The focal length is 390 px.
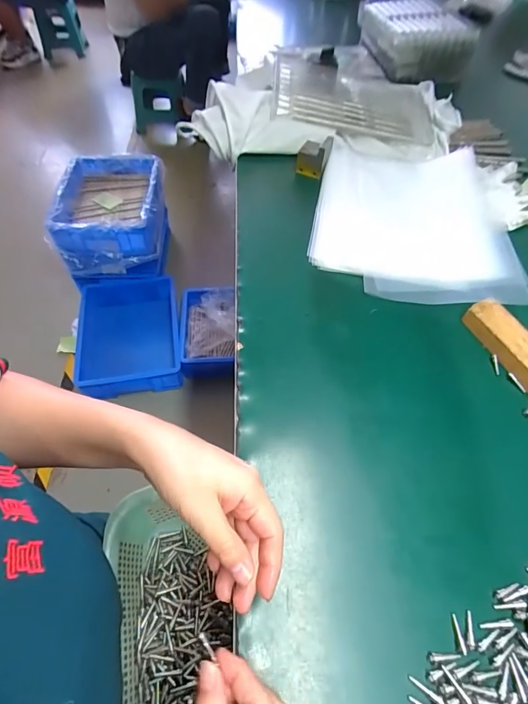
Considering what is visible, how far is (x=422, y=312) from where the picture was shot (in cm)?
47.1

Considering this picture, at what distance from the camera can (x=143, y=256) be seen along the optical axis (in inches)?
47.92

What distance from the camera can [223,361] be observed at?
1.181 m

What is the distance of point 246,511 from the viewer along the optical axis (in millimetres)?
271

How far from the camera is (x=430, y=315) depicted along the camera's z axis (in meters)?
0.469

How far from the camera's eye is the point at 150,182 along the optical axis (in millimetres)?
1269

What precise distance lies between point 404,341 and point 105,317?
1.195 meters

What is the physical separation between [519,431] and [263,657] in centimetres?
31.1

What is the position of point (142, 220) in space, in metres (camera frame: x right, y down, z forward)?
(-0.360, -0.391, 1.159)

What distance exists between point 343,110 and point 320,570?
0.664 m

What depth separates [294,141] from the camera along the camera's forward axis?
24.99 inches

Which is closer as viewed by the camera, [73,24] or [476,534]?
[476,534]

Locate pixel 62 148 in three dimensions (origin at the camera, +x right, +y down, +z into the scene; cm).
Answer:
(-110.8, -112.2, 214.1)

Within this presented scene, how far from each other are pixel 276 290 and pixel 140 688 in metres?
0.418

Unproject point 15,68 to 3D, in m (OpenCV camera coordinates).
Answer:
(-1.186, -1.354, 1.852)

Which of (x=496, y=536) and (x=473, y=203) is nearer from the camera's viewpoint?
(x=496, y=536)

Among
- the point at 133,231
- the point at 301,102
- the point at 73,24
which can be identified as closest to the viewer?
the point at 301,102

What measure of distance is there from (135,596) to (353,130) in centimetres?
73.1

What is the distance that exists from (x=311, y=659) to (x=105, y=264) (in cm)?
119.8

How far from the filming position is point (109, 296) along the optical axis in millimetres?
1343

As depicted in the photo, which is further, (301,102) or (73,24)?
(73,24)

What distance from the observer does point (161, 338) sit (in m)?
1.457

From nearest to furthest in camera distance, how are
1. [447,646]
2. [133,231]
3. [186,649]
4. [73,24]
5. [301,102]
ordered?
[447,646]
[186,649]
[301,102]
[133,231]
[73,24]
